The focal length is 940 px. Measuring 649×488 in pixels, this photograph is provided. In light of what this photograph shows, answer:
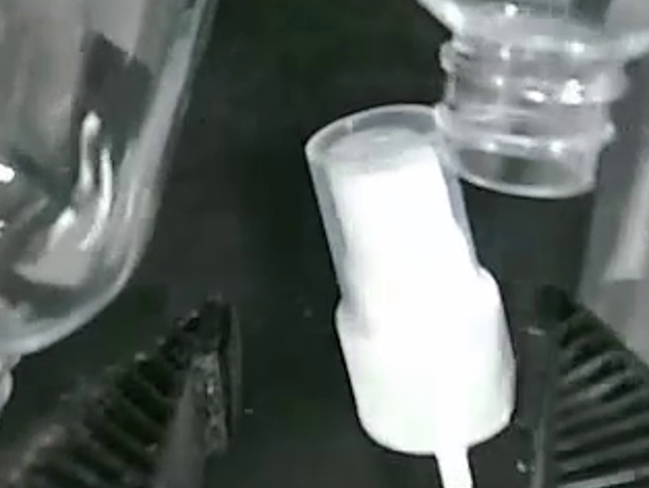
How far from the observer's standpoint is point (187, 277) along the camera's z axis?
0.435 ft

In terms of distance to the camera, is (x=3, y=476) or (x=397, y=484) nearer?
(x=3, y=476)

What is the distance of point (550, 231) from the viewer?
137 millimetres

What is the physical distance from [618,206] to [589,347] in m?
0.027

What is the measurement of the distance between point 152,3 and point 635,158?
6.8 centimetres

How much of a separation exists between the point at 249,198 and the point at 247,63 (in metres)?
0.019

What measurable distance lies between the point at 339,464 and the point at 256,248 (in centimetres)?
3.9

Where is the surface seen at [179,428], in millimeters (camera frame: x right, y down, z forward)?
(-16, 21, 107)

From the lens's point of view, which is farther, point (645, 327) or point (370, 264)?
point (645, 327)

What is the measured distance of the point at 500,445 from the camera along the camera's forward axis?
6.11 inches

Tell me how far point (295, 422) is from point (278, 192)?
0.127 ft

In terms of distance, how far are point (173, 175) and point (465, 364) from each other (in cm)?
4.6

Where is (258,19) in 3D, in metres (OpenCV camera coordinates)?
(-0.008, -0.028, 0.118)

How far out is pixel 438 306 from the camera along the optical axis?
120mm

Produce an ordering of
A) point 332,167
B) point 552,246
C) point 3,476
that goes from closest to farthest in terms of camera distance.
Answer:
1. point 3,476
2. point 332,167
3. point 552,246

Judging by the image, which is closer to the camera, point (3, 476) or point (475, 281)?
point (3, 476)

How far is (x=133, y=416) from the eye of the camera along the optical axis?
106mm

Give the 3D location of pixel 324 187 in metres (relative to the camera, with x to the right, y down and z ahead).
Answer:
(0.000, -0.007, 0.120)

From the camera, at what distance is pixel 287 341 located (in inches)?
5.49

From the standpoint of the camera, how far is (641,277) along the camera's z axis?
137 mm

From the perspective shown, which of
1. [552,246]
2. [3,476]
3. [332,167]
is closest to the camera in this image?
[3,476]

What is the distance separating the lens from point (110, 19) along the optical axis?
4.38 inches

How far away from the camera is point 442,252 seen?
0.119 metres
